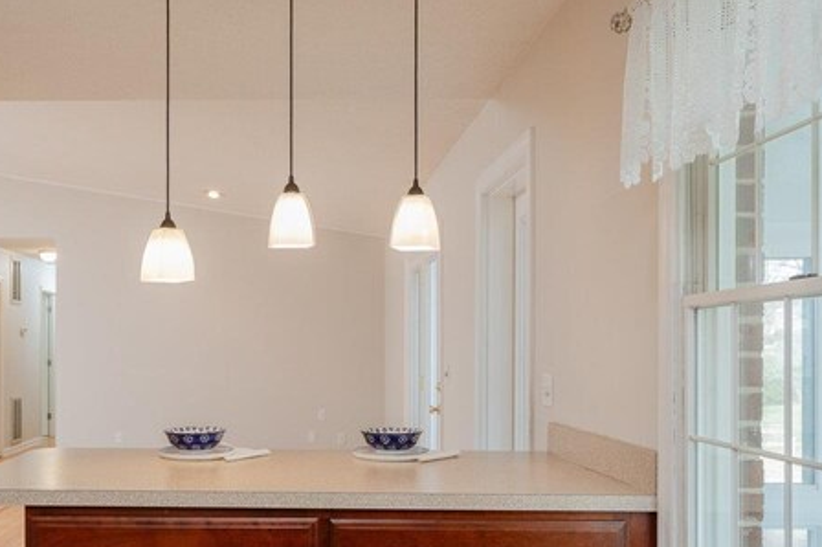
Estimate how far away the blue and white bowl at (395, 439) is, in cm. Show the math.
Edges: (361, 435), (421, 435)
Actual size ≈ 18.3 cm
Apparent size = 421 - 361 = 60 px
Focal length ≈ 780 px
Depth = focal length · actual size / apparent size = 780 · 18.3 / 60 = 237.9 cm
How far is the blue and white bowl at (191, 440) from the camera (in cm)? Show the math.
Edges: (164, 434), (224, 434)
Actual size ≈ 18.6 cm
Apparent size = 224 - 164 = 60 px
Depth = focal length · actual size / apparent size = 780 · 18.6 / 60 = 241.8 cm
